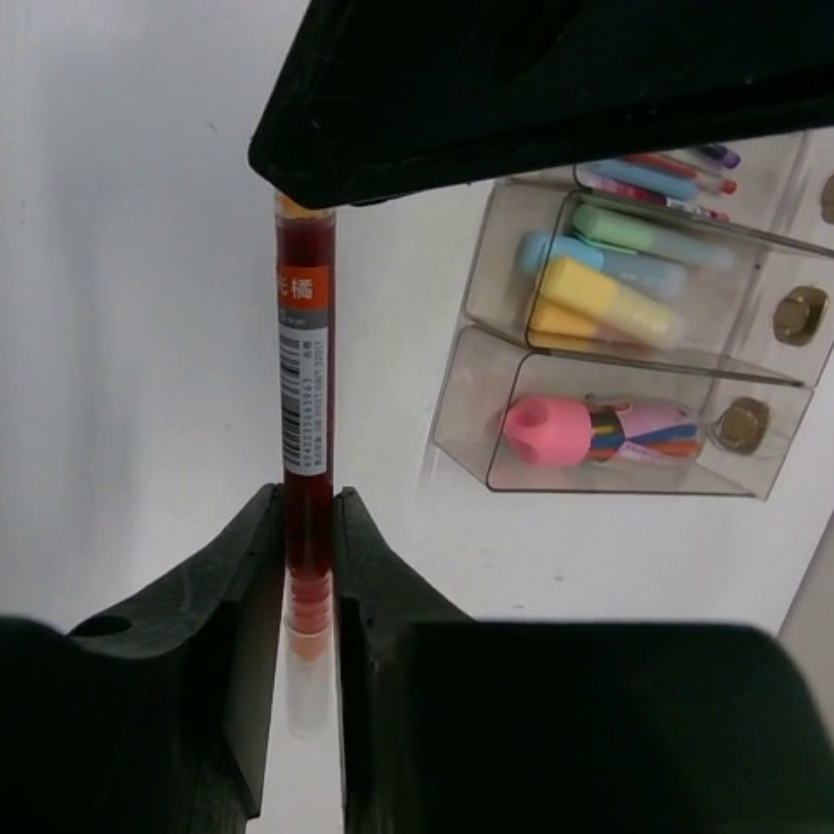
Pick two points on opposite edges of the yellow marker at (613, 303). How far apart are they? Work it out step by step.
Real size ≈ 2.4 cm
Opposite edges: (603, 324), (623, 285)
Size in pixels = √((623 - 603)² + (324 - 285)²) = 44 px
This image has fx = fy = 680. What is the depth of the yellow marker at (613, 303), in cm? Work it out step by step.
Depth = focal length × real size / size in pixels = 680 × 2.4 / 44 = 37.1 cm
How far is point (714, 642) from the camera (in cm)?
3.3
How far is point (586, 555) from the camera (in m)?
0.499
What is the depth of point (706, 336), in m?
0.462
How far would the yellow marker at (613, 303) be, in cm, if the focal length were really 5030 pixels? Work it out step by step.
Depth = focal length × real size / size in pixels = 5030 × 2.4 / 44 = 274.4 cm
